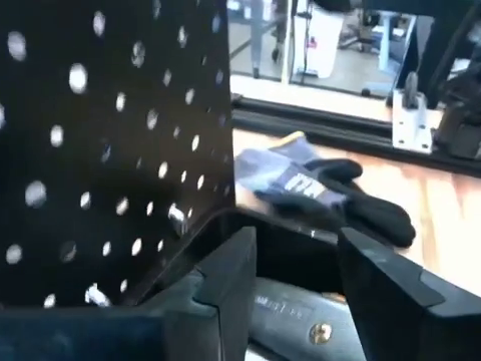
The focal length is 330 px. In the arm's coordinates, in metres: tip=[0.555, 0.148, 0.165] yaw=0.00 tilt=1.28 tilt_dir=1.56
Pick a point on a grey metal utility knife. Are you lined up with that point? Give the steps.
Grey metal utility knife: at (302, 325)
Spot straight below the gripper: (286, 329)
Error right in the image ≈ 0.007 m
Error up in the image ≈ 0.002 m
Image right, in the arm's axes = (cos(yaw), sin(yaw)) = (cos(0.00), sin(0.00)) = (1.000, 0.000)
Image up, in the arm's axes = (-sin(yaw), cos(yaw)) = (0.000, 1.000)
Move = error right · image right + error up · image up = 0.007 · (1.000, 0.000) + 0.002 · (0.000, 1.000) = (0.007, 0.002) m
Target = tip + move = (0.555, 0.148) + (0.007, 0.002) = (0.562, 0.150) m
Length of the move = √(0.007² + 0.002²) = 0.007 m
Lined up (within 0.02 m)? 0.007 < 0.02, so yes
